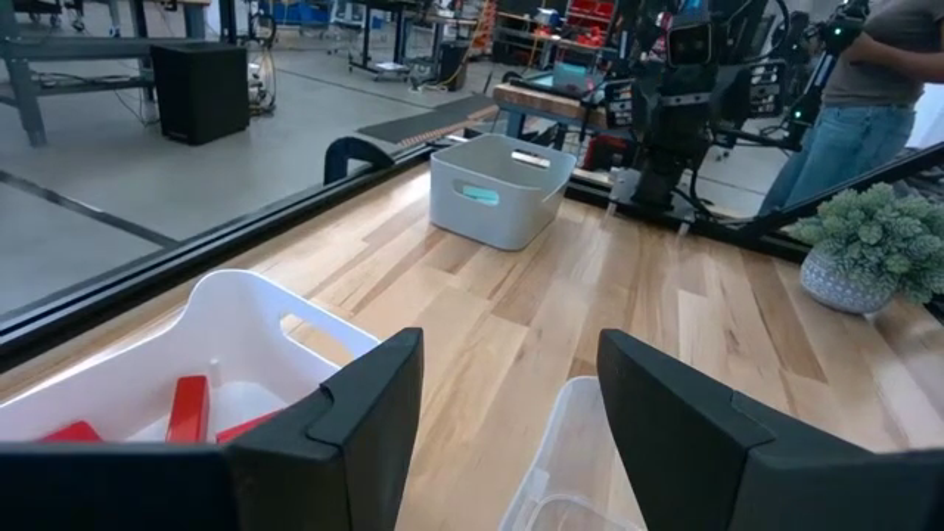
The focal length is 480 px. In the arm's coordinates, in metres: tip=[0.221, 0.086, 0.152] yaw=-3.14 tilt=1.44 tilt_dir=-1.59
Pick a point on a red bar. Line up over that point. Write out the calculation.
Red bar: at (77, 428)
Spot straight below the gripper: below the picture
Error right in the picture ~ -0.186 m
Error up in the picture ~ 0.078 m
Picture right, in the arm's axes = (cos(yaw), sin(yaw)) = (cos(-3.14), sin(-3.14)) = (-1.000, -0.002)
Picture up, in the arm's axes = (-sin(yaw), cos(yaw)) = (0.002, -1.000)
Move = error right * picture right + error up * picture up = -0.186 * (-1.000, -0.002) + 0.078 * (0.002, -1.000) = (0.186, -0.078) m
Target = tip + move = (0.221, 0.086) + (0.186, -0.078) = (0.407, 0.008) m
Distance to move = sqrt(0.186**2 + (-0.078)**2) = 0.202 m
Lined up to begin with (within 0.02 m)? 0.202 >= 0.02, so no
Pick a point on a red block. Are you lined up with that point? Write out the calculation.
Red block: at (192, 396)
Spot straight below the gripper: below the picture
Error right in the picture ~ -0.149 m
Error up in the picture ~ 0.111 m
Picture right, in the arm's axes = (cos(yaw), sin(yaw)) = (cos(-3.14), sin(-3.14)) = (-1.000, -0.002)
Picture up, in the arm's axes = (-sin(yaw), cos(yaw)) = (0.002, -1.000)
Move = error right * picture right + error up * picture up = -0.149 * (-1.000, -0.002) + 0.111 * (0.002, -1.000) = (0.149, -0.111) m
Target = tip + move = (0.221, 0.086) + (0.149, -0.111) = (0.370, -0.025) m
Distance to move = sqrt(0.149**2 + (-0.111)**2) = 0.186 m
Lined up (within 0.02 m)? 0.186 >= 0.02, so no
